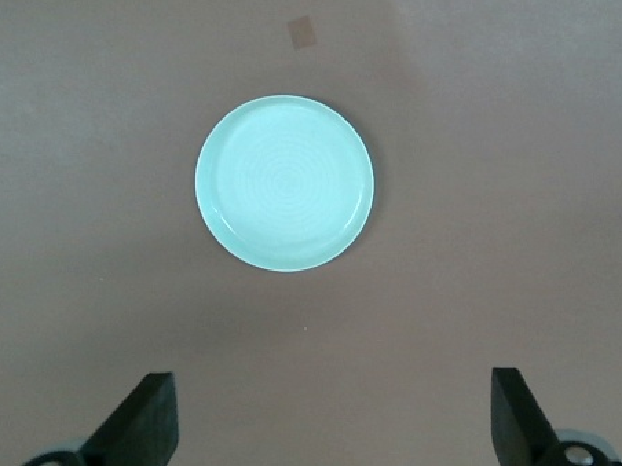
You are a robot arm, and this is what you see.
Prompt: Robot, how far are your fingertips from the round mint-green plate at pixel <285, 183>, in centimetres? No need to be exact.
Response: Close to 41 cm.

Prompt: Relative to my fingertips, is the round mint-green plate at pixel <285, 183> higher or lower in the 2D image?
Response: The round mint-green plate at pixel <285, 183> is higher in the 2D image.

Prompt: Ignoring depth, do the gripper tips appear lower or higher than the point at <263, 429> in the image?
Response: The gripper tips are higher in the image.

